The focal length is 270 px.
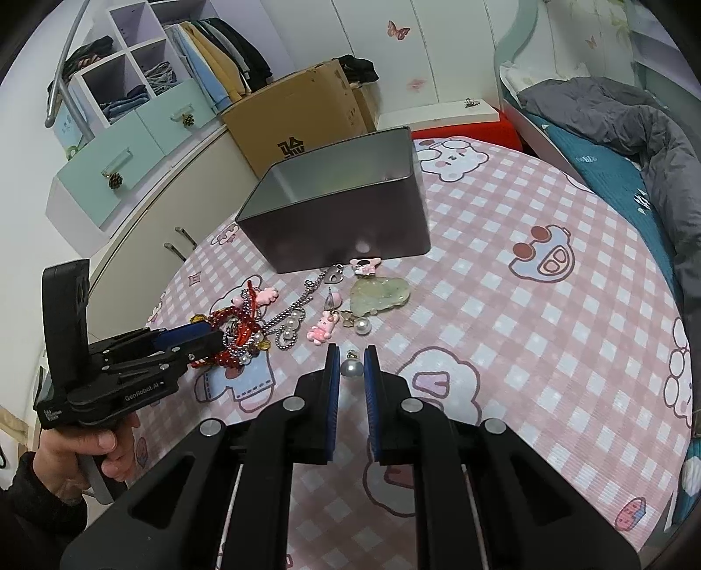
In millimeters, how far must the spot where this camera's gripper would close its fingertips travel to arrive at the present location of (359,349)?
43

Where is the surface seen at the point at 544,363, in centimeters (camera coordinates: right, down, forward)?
(11.1, 4.4, 12.0)

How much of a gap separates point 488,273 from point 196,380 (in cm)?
25.1

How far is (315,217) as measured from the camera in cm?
18.6

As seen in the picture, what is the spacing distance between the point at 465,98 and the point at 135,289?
68.57 inches

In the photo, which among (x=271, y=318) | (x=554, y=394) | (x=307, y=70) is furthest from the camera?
(x=307, y=70)

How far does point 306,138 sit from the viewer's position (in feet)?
2.885

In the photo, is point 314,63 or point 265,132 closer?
point 265,132

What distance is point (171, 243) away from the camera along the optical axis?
67.7 centimetres

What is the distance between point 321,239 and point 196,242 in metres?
0.748

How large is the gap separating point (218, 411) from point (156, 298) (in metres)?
0.633

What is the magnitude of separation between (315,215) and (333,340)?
8.8 centimetres

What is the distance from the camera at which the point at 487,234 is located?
189mm

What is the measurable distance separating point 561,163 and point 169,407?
1186 mm

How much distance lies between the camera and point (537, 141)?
2.710 ft

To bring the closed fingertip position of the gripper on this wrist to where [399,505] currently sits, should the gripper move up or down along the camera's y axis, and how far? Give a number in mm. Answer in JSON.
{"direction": "down", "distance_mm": 77}

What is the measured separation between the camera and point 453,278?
0.582ft

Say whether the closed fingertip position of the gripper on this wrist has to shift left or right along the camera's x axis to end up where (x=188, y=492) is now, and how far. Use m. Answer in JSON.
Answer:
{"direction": "left", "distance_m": 0.037}

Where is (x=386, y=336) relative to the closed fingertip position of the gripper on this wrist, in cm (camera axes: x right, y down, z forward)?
(2.2, -0.5, 4.1)

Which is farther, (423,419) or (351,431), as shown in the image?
(351,431)

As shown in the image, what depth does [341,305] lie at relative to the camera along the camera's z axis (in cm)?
20.0

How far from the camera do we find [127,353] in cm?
17.0

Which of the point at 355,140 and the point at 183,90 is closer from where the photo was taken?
the point at 355,140

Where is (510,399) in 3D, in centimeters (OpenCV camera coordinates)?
(8.6, 6.1, 11.8)

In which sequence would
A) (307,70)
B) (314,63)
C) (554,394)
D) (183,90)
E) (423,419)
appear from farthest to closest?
(314,63) → (183,90) → (307,70) → (554,394) → (423,419)

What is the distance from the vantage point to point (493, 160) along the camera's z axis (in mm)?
234

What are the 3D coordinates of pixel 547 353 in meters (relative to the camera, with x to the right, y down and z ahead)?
(0.114, 0.039, 0.122)
